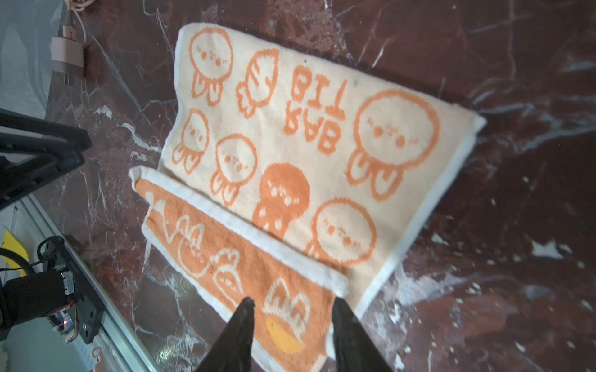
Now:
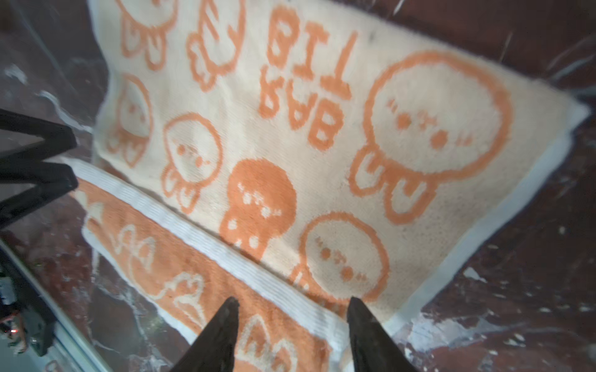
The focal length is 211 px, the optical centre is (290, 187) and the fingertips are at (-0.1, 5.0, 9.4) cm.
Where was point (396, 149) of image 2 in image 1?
[375, 150]
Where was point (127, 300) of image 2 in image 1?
[170, 285]
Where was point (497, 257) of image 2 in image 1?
[453, 225]
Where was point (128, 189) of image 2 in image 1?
[185, 189]
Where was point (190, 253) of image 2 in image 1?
[230, 234]
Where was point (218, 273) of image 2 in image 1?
[251, 248]
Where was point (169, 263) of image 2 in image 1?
[214, 241]
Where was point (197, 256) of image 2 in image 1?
[235, 237]
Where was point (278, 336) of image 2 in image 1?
[296, 292]
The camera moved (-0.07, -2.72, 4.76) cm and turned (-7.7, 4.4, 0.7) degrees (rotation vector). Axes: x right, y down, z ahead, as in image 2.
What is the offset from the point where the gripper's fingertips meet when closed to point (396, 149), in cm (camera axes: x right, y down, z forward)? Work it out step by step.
Match in image 1: (375, 150)
Lens distortion: small
Corrected for the turn = (375, 150) rotated by (7.7, -4.4, -0.7) degrees = (359, 120)
Parallax in x = 359 − 396 = -37 px
Pixels from centre = 359 − 290 = 69 px
Depth = (focal length × move right − pixels from centre × move ahead) / parallax = (211 × (-0.07) − 69 × 4.76) / (-37) = (-14.77 − 328.44) / (-37) = -343.21 / (-37) = 9.3 cm
Right of the camera ≈ 4.7 cm
Down from the camera ≈ -1.5 cm
From the fingertips = (right, down, depth) − fingertips = (4.7, -1.5, 9.3) − (-0.1, 5.0, 9.4) = (4.8, -6.5, -0.1) cm
Between the fingers? no
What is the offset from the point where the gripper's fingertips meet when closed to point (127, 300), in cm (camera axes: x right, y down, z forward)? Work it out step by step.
Match in image 1: (170, 285)
Lens distortion: small
Corrected for the turn = (170, 285) rotated by (7.7, -4.4, -0.7) degrees = (156, 258)
Parallax in y = 258 − 300 = -42 px
Pixels from centre = 258 − 187 = 71 px
Depth = (focal length × move down − pixels from centre × move ahead) / parallax = (211 × (-2.72) − 71 × 4.76) / (-42) = (-573.92 − 337.96) / (-42) = -911.88 / (-42) = 21.7 cm
Right of the camera ≈ -16.8 cm
Down from the camera ≈ 10.9 cm
From the fingertips = (right, down, depth) − fingertips = (-16.8, 10.9, 21.7) − (-0.1, 5.0, 9.4) = (-16.7, 5.9, 12.3) cm
Between the fingers? no
